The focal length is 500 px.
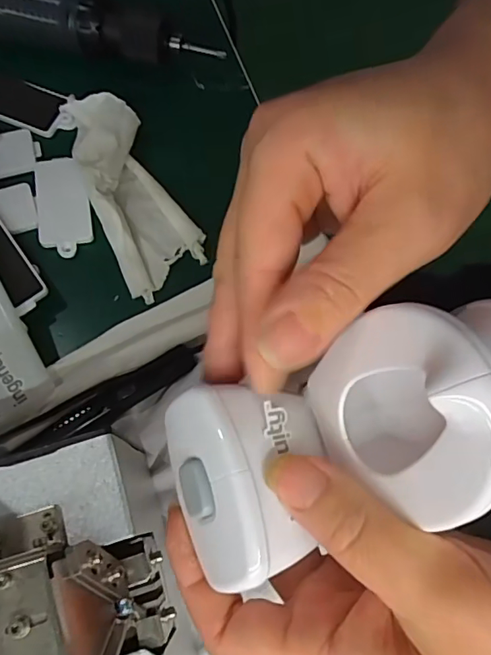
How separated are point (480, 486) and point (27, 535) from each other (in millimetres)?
147

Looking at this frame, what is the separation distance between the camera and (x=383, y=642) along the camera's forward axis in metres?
0.140

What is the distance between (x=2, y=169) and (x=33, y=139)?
0.030 metres

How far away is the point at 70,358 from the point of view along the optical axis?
0.271 meters

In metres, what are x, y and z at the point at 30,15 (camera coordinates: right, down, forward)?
(-0.140, -0.202, 0.326)

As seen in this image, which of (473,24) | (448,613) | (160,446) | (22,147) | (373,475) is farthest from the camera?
(22,147)

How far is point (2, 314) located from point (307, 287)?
0.604 ft

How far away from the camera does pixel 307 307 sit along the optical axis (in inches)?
5.68

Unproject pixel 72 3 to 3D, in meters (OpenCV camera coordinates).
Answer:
(-0.110, -0.205, 0.319)

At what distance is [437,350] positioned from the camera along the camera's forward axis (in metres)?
0.130

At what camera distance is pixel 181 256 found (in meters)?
0.299

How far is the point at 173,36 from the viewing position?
12.75 inches

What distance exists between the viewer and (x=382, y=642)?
14.0 centimetres

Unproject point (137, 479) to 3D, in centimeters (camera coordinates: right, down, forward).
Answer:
(-5.5, 7.7, 24.8)

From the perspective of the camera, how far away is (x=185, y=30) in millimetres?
329

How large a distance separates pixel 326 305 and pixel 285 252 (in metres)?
0.023

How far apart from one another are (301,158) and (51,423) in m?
0.187

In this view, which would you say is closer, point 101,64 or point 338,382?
point 338,382

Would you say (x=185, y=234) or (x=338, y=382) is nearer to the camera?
(x=338, y=382)

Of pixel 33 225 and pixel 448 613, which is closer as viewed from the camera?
pixel 448 613

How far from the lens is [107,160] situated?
0.296 m

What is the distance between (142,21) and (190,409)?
0.894 feet

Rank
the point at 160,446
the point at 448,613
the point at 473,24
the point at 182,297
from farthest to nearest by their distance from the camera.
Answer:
the point at 182,297
the point at 160,446
the point at 473,24
the point at 448,613
